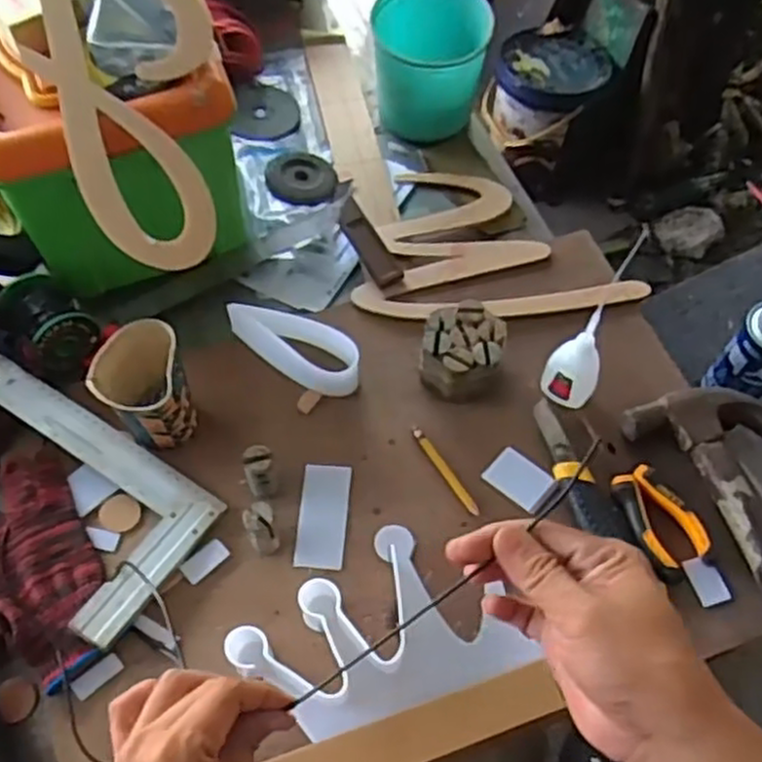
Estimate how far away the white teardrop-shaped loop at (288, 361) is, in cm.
67.7
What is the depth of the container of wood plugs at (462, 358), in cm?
66.0
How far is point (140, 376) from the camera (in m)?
0.591
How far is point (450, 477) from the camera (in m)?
0.635
